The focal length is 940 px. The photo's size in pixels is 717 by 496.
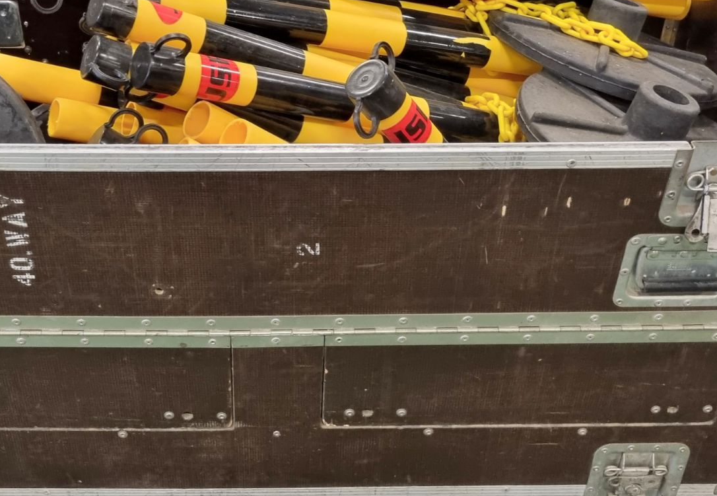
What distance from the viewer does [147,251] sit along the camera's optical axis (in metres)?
1.22

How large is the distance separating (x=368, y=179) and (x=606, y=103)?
20.2 inches

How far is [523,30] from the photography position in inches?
64.0

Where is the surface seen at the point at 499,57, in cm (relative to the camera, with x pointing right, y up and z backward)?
(24, 33, -167)

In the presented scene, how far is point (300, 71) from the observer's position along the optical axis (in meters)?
1.45

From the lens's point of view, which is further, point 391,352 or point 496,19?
point 496,19

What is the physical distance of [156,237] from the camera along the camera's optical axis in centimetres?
121

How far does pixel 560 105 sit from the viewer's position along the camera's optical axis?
151 cm

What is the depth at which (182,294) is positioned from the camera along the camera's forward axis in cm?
127

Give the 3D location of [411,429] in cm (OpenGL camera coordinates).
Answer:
(8, -28, -145)

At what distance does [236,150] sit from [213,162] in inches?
1.3

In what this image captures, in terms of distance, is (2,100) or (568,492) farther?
(568,492)

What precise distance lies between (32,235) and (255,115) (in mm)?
430

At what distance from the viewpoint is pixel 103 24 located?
52.1 inches

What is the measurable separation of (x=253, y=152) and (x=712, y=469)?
913mm

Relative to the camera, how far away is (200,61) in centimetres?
134

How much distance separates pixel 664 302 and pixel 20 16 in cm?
120

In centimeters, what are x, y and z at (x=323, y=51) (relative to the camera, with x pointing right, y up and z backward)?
(-6, 33, -159)

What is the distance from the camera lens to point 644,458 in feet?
4.97

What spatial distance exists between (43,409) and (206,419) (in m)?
0.24
